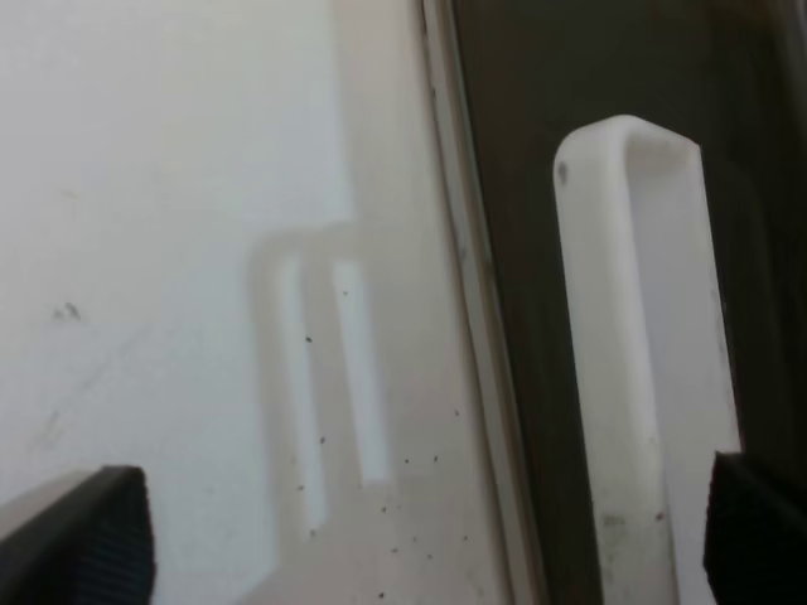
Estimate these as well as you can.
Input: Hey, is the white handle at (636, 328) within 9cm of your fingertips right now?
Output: Yes
